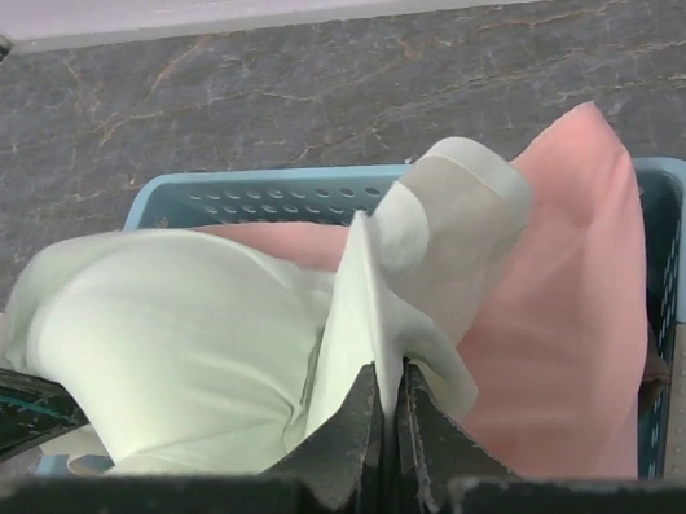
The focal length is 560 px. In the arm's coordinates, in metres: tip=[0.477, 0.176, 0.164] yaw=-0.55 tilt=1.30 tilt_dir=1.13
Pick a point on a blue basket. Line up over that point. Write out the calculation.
Blue basket: at (193, 200)
Where the gripper would land: (392, 375)
Offset right in the image ≈ -0.161 m
Offset up in the image ≈ 0.145 m
Image right, in the arm's axes = (cos(yaw), sin(yaw)) = (cos(-0.55), sin(-0.55)) = (0.853, -0.523)
Image up, in the arm's axes = (-sin(yaw), cos(yaw)) = (0.523, 0.853)
Move = offset right × image right + offset up × image up = -0.161 × (0.853, -0.523) + 0.145 × (0.523, 0.853) = (-0.061, 0.208) m
New position = tip + move = (0.477, 0.176) + (-0.061, 0.208) = (0.416, 0.384) m
Length of the move = √((-0.061)² + 0.208²) = 0.217 m
Lined up before moving (within 0.02 m)? 0.217 ≥ 0.02, so no
